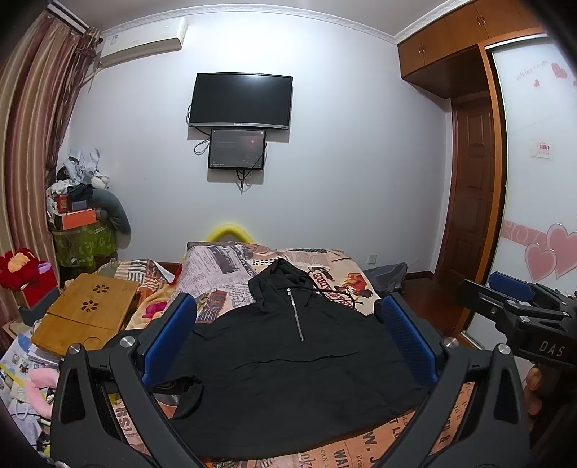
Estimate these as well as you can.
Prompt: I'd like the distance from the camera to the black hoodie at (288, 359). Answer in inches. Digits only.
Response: 15.7

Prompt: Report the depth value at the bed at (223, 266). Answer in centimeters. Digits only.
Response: 79.8

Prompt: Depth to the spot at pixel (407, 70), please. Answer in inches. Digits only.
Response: 55.6

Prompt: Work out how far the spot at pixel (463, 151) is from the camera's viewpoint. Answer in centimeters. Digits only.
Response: 157.5

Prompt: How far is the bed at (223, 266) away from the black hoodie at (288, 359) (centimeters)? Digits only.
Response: 48.7

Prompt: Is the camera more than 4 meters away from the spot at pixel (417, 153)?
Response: nope

